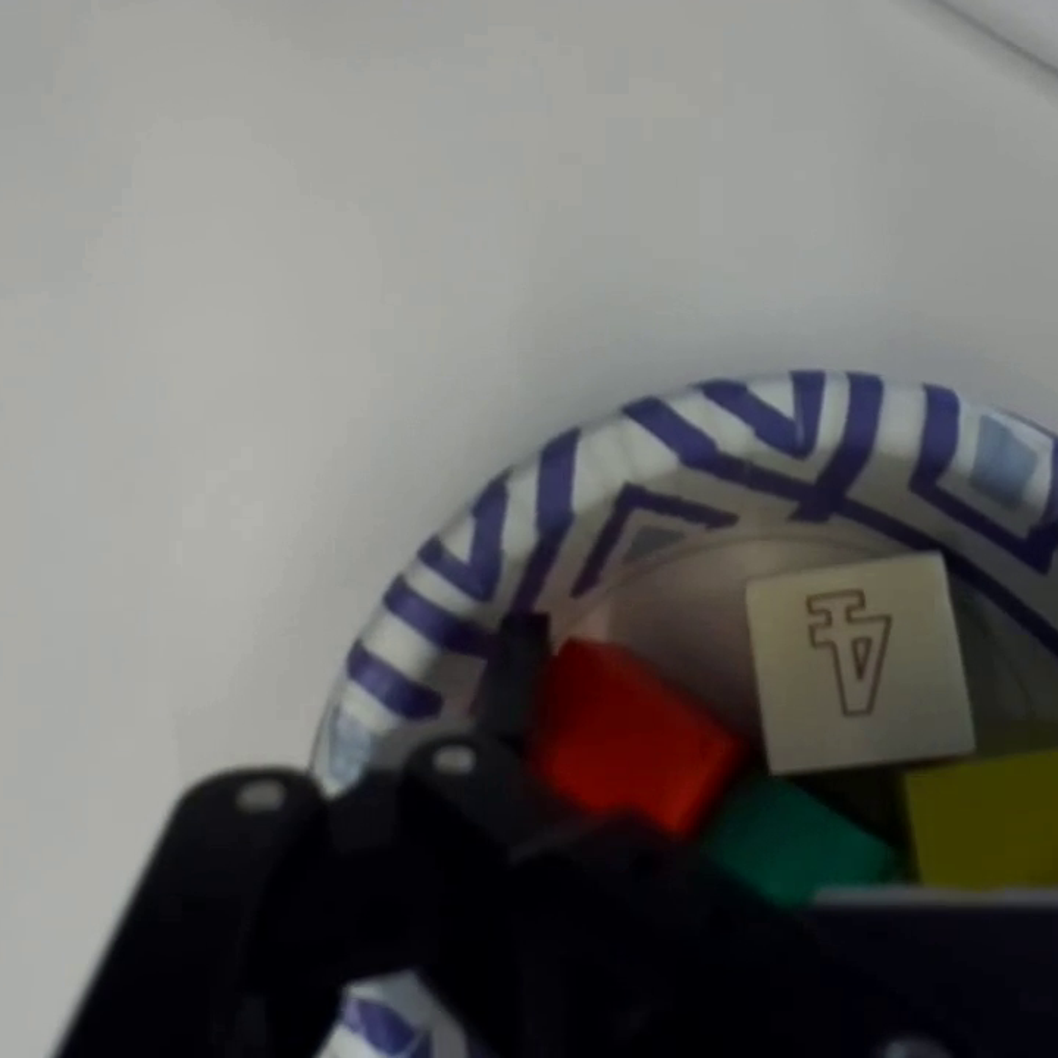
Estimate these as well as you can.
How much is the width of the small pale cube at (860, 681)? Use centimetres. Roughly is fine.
3 cm.

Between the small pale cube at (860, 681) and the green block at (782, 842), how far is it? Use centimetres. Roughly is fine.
3 cm.

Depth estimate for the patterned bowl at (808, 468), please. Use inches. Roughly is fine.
7 in.

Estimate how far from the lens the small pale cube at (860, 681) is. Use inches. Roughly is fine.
7 in.

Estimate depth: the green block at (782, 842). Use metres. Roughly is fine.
0.18 m.

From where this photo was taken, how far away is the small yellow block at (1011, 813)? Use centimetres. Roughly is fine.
18 cm.

